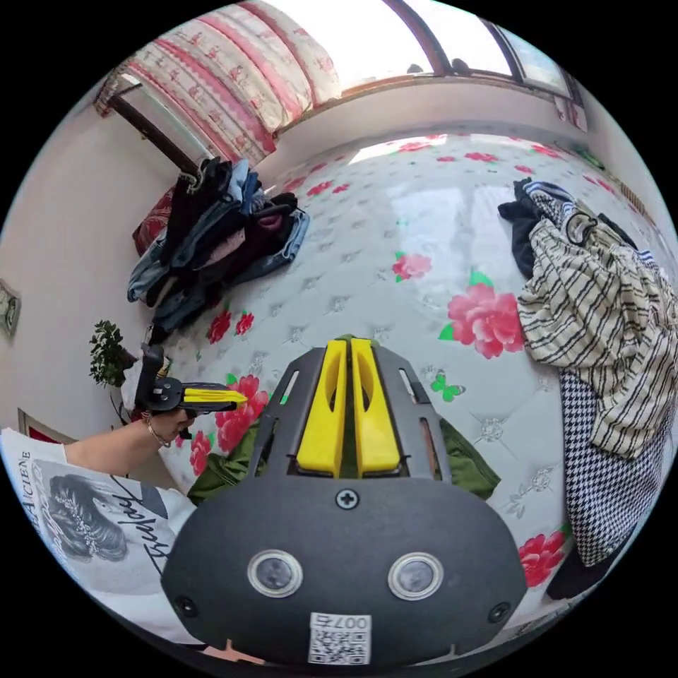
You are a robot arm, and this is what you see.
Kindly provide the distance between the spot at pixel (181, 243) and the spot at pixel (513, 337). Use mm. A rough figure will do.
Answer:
Around 776 mm
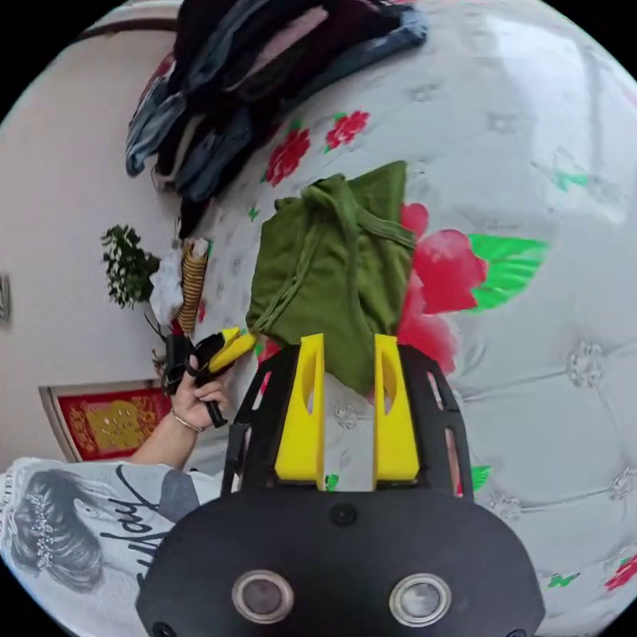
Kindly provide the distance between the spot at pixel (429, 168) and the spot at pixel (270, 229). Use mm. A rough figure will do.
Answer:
Around 218 mm
